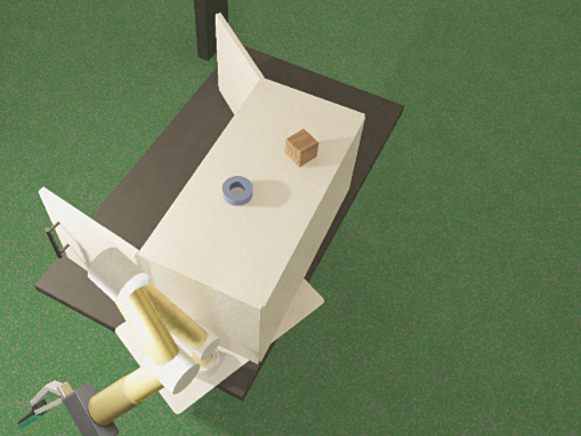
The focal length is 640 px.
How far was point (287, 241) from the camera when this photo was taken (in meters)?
1.215

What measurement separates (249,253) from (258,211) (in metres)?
0.098

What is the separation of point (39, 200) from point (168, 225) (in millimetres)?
1384

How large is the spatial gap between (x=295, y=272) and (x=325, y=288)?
37.70 inches

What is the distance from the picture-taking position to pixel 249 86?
60.47 inches

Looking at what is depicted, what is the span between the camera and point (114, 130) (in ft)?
8.562

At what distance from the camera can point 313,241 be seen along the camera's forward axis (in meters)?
1.392

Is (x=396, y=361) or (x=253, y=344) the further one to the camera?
(x=396, y=361)

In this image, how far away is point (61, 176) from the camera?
96.97 inches

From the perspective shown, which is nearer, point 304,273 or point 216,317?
point 216,317

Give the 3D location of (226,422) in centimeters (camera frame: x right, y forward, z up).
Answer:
(-19.8, 197.4, -63.5)

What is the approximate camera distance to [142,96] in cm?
272.7

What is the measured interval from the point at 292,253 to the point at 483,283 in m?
1.307

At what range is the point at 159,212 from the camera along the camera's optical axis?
5.082 ft

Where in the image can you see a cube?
[301,147]

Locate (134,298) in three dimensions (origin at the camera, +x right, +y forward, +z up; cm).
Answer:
(-20.8, 83.8, -10.7)

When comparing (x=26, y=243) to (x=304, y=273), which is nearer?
(x=304, y=273)

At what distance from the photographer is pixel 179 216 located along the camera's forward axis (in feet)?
4.043
